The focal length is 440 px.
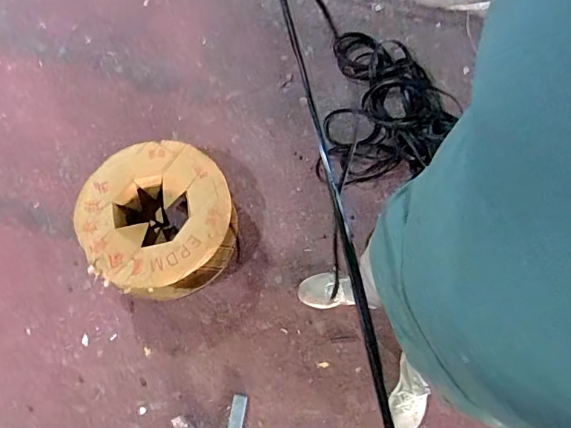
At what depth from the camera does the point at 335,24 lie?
5.869 ft

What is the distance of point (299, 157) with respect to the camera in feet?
5.484

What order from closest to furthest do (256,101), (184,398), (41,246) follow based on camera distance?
(184,398) → (41,246) → (256,101)

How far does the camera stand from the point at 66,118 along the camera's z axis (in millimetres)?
1705

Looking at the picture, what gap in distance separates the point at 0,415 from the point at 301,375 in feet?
3.157

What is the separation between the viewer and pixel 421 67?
1.754 metres

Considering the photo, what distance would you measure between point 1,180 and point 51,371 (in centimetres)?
71.2

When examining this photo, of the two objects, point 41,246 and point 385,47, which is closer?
point 41,246

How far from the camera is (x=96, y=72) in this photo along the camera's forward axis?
177.3cm

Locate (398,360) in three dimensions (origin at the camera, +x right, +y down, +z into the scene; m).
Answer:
(0.352, 0.456, 1.379)

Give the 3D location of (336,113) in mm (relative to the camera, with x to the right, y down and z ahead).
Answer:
(193, -382, 1684)

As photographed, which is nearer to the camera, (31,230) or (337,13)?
(31,230)

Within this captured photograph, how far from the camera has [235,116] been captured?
1.709 m

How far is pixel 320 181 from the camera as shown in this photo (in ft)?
5.397

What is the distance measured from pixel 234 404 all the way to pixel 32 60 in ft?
5.026

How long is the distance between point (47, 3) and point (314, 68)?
115.4 centimetres

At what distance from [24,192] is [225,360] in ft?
3.089

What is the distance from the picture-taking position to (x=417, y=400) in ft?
4.338

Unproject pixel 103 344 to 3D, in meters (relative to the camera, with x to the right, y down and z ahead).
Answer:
(-0.590, 0.424, 1.435)

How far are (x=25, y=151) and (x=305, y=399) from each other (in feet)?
4.394

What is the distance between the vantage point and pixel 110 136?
5.465 feet

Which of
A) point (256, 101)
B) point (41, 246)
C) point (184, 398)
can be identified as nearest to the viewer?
point (184, 398)

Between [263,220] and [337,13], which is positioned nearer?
[263,220]
